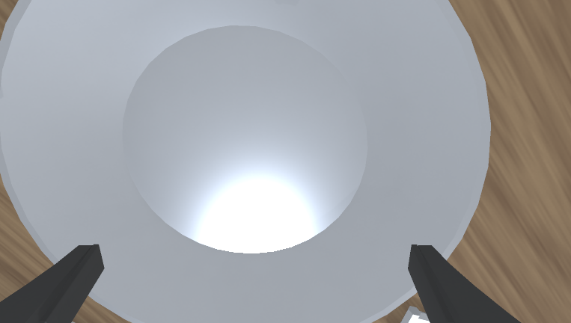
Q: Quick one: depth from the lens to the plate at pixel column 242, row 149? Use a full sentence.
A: The camera is separated from the plate at pixel column 242, row 149 by 16.3 cm.
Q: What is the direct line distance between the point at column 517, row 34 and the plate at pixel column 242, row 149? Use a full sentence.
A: The point at column 517, row 34 and the plate at pixel column 242, row 149 sit about 10.7 cm from each other.
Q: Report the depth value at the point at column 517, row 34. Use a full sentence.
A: Looking through the camera, the point at column 517, row 34 is about 14.8 cm away.
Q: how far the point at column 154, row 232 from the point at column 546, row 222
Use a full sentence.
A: The point at column 546, row 222 lies at a distance from the point at column 154, row 232 of about 16.7 cm.
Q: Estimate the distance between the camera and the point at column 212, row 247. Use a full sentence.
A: By my estimate, the point at column 212, row 247 is 18.3 cm from the camera.
